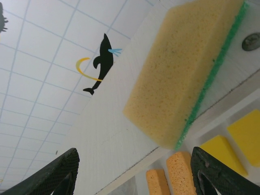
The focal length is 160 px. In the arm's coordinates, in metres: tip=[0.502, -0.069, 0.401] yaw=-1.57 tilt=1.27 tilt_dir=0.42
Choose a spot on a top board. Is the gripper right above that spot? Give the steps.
Top board: at (113, 133)
Where the gripper would land: (178, 164)
Gap right in the image ~ -0.094 m
Gap up in the image ~ 0.054 m
Image right, in the arm's axes = (cos(yaw), sin(yaw)) = (cos(-1.57), sin(-1.57)) = (0.001, -1.000)
Image up, in the arm's axes = (-sin(yaw), cos(yaw)) = (1.000, 0.001)
Move = gap right * image right + gap up * image up = -0.094 * (0.001, -1.000) + 0.054 * (1.000, 0.001) = (0.054, 0.094) m
Target = tip + move = (0.502, -0.069) + (0.054, 0.094) = (0.556, 0.025) m
Distance to move = sqrt(0.054**2 + 0.094**2) = 0.108 m
Lined up (within 0.02 m)? 0.108 >= 0.02, so no
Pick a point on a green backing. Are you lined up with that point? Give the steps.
Green backing: at (212, 74)
Where the gripper would land: (178, 164)
Gap right in the image ~ 0.045 m
Gap up in the image ~ 0.051 m
Image right, in the arm's axes = (cos(yaw), sin(yaw)) = (cos(-1.57), sin(-1.57)) = (0.001, -1.000)
Image up, in the arm's axes = (-sin(yaw), cos(yaw)) = (1.000, 0.001)
Move = gap right * image right + gap up * image up = 0.045 * (0.001, -1.000) + 0.051 * (1.000, 0.001) = (0.051, -0.045) m
Target = tip + move = (0.502, -0.069) + (0.051, -0.045) = (0.553, -0.114) m
Distance to move = sqrt(0.051**2 + (-0.045)**2) = 0.068 m
Lined up (within 0.02 m)? 0.068 >= 0.02, so no
